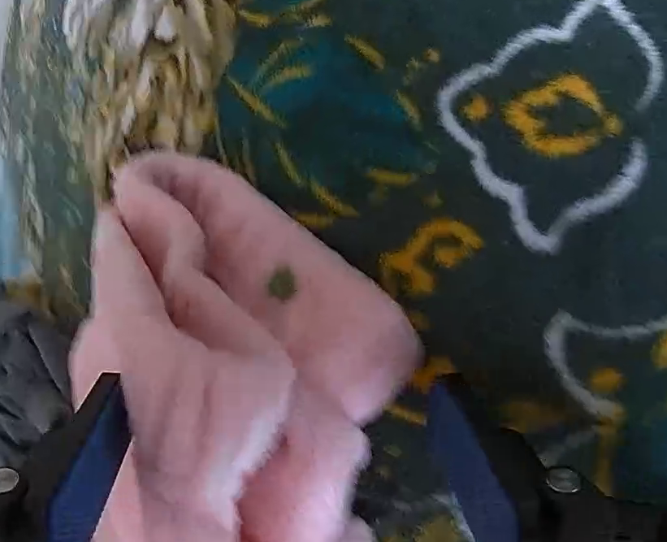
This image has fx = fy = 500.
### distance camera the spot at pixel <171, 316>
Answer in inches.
5.0 in

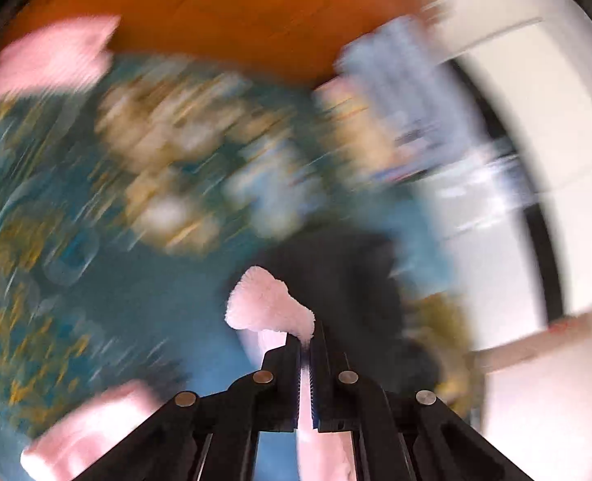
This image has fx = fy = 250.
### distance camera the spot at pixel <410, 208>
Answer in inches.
39.1 in

